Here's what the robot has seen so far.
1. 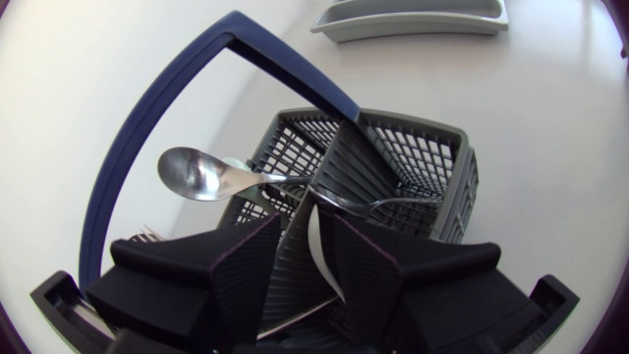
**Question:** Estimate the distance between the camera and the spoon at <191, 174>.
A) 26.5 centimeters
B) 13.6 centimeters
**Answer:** B)

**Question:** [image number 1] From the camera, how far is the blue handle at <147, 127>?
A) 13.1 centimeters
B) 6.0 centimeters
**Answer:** B)

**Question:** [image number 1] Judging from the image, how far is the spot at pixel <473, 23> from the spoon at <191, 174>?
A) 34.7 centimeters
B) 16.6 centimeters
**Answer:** A)

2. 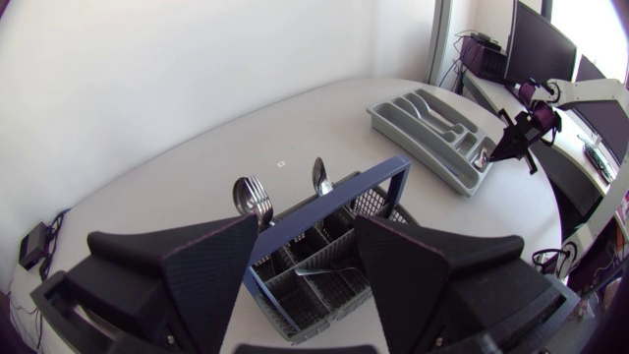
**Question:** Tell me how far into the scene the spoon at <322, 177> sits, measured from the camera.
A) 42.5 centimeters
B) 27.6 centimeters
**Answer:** B)

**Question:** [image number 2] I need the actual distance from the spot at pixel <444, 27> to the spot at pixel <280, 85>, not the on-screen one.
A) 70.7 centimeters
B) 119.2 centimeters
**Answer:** A)

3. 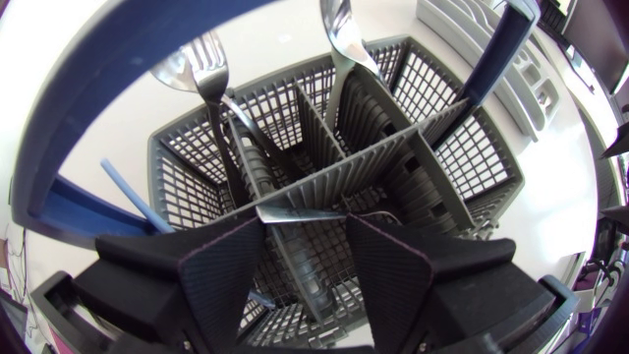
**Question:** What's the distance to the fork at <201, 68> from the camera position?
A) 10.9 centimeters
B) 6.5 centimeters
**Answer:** A)

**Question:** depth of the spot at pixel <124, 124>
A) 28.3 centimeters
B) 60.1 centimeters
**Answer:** A)

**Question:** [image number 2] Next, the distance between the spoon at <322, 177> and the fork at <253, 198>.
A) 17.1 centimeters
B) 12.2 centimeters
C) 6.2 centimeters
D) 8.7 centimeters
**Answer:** D)

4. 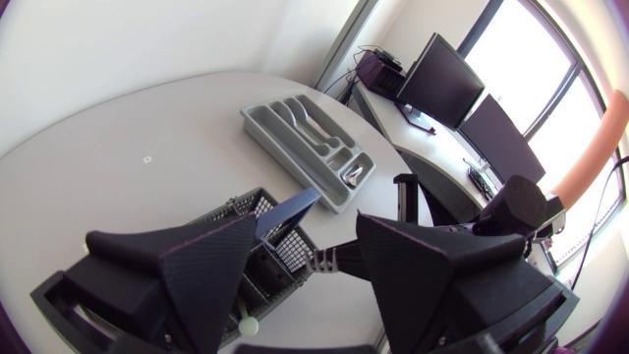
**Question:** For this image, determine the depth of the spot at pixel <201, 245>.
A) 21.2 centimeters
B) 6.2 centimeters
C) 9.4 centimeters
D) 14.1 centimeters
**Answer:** B)

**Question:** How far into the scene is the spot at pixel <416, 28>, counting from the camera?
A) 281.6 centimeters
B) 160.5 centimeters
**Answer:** B)

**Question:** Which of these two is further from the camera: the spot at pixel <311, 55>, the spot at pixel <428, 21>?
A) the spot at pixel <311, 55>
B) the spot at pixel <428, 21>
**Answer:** B)

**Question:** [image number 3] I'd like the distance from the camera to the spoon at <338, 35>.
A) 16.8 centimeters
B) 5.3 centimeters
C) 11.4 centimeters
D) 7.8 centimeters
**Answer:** C)

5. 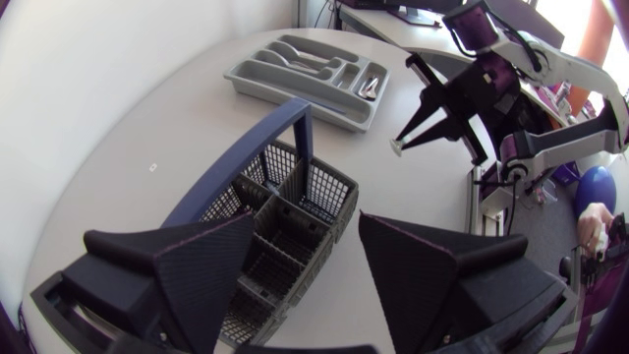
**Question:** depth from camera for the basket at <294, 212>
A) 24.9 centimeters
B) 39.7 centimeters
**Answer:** A)

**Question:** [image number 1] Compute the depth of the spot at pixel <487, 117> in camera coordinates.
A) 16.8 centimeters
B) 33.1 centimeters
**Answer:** A)

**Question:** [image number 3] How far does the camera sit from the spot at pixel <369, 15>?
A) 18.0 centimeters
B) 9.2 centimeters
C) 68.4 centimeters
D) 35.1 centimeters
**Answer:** D)

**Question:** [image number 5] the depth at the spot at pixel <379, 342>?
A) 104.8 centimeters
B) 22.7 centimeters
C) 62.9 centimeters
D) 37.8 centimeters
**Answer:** B)

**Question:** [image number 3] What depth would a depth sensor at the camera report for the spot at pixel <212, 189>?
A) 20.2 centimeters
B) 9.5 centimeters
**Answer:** A)

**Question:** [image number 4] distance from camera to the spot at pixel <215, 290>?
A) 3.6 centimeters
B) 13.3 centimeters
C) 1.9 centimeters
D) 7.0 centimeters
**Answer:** D)

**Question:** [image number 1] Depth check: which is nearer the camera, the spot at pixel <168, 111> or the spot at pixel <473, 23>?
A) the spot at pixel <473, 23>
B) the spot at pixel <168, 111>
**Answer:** A)

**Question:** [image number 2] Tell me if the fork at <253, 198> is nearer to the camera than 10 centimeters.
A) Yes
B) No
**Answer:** B)

